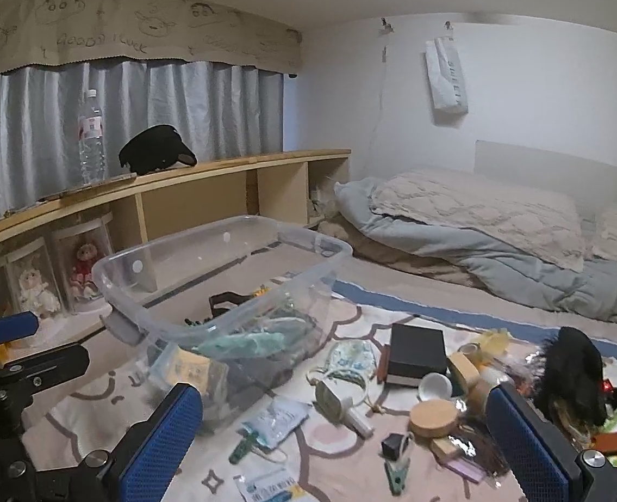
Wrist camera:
Where in the image can you see the round wooden lid?
(431, 419)
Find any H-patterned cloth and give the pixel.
This photo doesn't show any H-patterned cloth.
At which pixel can you see a green clip, and how far away, in inches?
(398, 476), 12.4 inches
